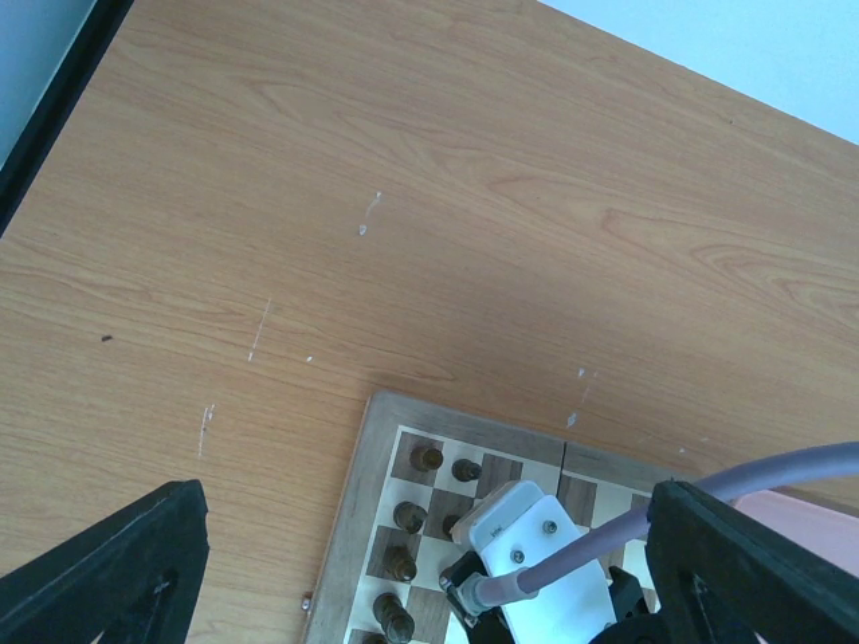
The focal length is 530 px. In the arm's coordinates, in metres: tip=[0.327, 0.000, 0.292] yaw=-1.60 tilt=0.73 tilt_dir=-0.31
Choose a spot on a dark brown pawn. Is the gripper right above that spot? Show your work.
Dark brown pawn: at (397, 624)
Spot straight below the gripper: (328, 475)
Error right in the image ≈ 0.038 m
Error up in the image ≈ -0.079 m
Image right, in the arm's axes = (cos(yaw), sin(yaw)) = (cos(-1.60), sin(-1.60)) = (-0.029, -1.000)
Image up, in the arm's axes = (-sin(yaw), cos(yaw)) = (1.000, -0.029)
Move = error right × image right + error up × image up = 0.038 × (-0.029, -1.000) + (-0.079) × (1.000, -0.029) = (-0.080, -0.036) m
Target = tip + move = (0.327, 0.000) + (-0.080, -0.036) = (0.247, -0.036) m
Distance to move = √((-0.080)² + (-0.036)²) = 0.088 m
Lined up (within 0.02 m)? 0.088 ≥ 0.02, so no
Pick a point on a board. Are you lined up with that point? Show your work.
Board: at (597, 486)
Spot straight below the gripper: (328, 475)
Error right in the image ≈ 0.189 m
Error up in the image ≈ -0.007 m
Image right, in the arm's axes = (cos(yaw), sin(yaw)) = (cos(-1.60), sin(-1.60)) = (-0.029, -1.000)
Image up, in the arm's axes = (-sin(yaw), cos(yaw)) = (1.000, -0.029)
Move = error right × image right + error up × image up = 0.189 × (-0.029, -1.000) + (-0.007) × (1.000, -0.029) = (-0.012, -0.189) m
Target = tip + move = (0.327, 0.000) + (-0.012, -0.189) = (0.315, -0.189) m
Distance to move = √((-0.012)² + (-0.189)²) = 0.189 m
Lined up (within 0.02 m)? 0.189 ≥ 0.02, so no
